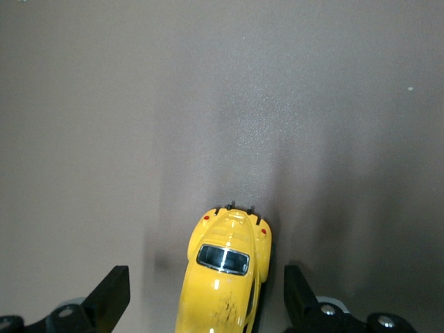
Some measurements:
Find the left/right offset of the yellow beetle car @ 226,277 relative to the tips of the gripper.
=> right 0.5 inches
